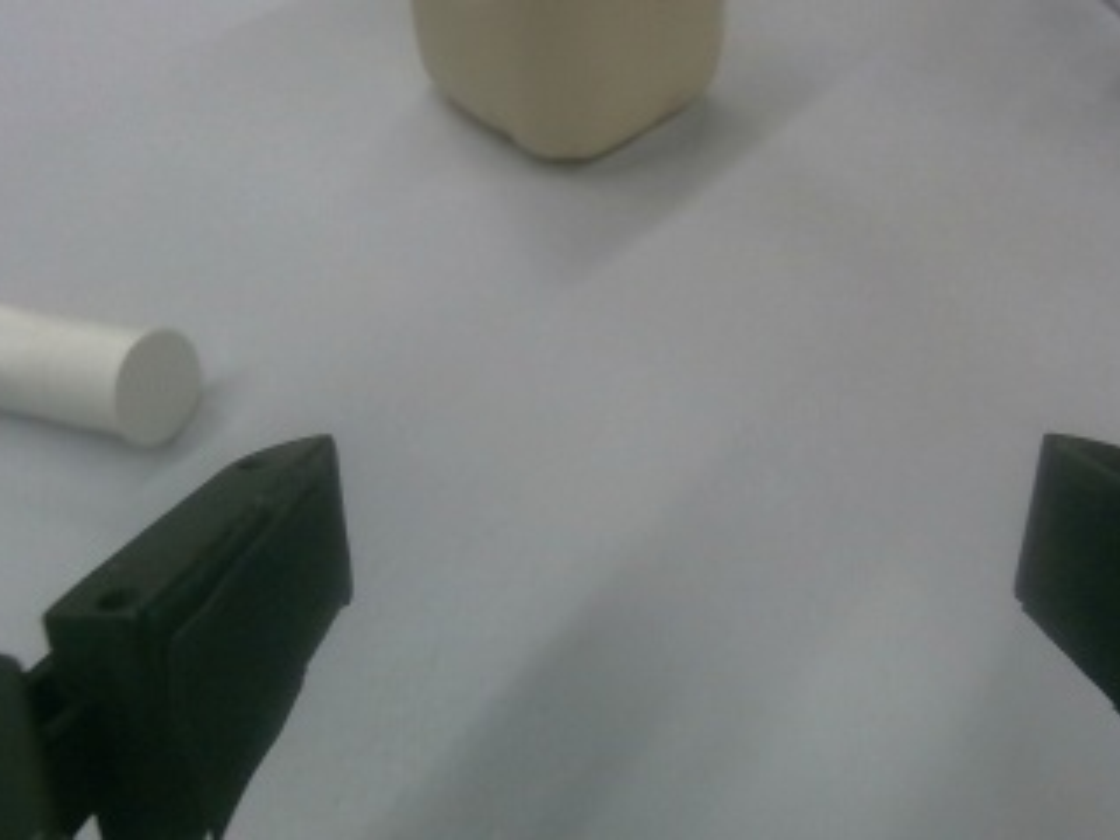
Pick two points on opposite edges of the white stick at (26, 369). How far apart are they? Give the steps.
True size ~ 2.3 cm
Opposite edges: (20, 413), (36, 313)
Size in pixels = sqrt((36 - 20)**2 + (413 - 313)**2) = 101 px
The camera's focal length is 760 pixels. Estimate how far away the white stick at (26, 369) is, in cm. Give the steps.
Depth = focal length * true size / size in pixels = 760 * 2.3 / 101 = 17.3 cm
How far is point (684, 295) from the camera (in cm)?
20.7
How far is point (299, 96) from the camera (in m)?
0.256
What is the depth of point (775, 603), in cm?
15.7
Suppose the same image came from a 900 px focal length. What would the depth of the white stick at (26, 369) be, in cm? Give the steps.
Depth = focal length * true size / size in pixels = 900 * 2.3 / 101 = 20.5 cm
